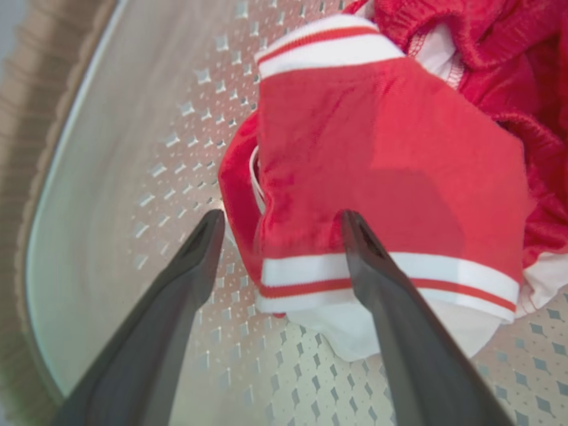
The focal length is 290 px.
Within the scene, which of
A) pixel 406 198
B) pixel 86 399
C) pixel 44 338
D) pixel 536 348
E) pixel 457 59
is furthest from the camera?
pixel 536 348

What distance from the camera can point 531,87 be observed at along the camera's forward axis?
12.7 centimetres

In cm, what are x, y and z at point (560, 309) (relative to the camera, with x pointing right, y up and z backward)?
(15.8, -5.5, -16.4)

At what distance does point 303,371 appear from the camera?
18.8 cm

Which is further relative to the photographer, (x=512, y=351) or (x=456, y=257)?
(x=512, y=351)

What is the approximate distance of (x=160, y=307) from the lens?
0.223ft

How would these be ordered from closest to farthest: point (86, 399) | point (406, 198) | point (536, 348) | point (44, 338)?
point (86, 399) → point (44, 338) → point (406, 198) → point (536, 348)

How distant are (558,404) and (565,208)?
0.098m

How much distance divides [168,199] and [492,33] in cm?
17.2

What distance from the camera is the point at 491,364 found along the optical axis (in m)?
0.174

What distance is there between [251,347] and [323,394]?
0.055 m

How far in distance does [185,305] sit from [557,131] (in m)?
0.164

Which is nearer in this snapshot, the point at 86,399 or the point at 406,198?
the point at 86,399

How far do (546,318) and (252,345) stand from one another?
0.173 meters

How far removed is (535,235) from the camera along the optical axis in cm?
14.4

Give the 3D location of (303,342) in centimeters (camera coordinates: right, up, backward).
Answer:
(1.3, -9.0, -20.3)

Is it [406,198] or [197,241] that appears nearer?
[197,241]

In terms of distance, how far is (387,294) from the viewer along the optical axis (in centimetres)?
7.9

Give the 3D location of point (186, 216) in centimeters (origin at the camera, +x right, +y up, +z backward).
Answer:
(-4.9, -0.2, -14.3)

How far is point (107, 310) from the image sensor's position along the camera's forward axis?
106mm

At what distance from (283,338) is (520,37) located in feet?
0.686

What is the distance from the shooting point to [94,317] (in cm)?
10.0

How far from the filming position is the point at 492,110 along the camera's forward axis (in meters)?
0.135
